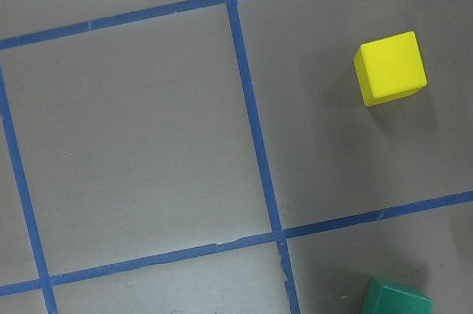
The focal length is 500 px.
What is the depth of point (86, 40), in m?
0.484
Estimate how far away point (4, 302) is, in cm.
49.8
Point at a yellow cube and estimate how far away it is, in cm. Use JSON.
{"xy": [390, 71], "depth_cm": 43.9}
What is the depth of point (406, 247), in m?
0.495
